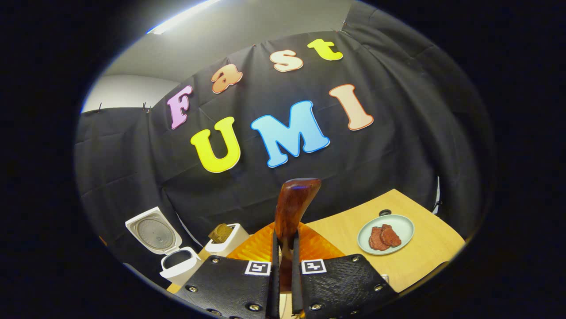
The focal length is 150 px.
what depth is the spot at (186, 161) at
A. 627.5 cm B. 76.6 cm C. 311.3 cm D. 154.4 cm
B

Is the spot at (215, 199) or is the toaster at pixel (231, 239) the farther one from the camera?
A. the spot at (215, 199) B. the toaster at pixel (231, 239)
A

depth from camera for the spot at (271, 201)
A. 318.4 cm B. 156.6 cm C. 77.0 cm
C

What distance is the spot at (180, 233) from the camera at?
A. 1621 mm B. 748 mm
B

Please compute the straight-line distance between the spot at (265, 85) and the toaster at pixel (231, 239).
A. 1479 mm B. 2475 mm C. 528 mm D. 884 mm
D

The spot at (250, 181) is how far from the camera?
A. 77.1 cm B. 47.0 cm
A

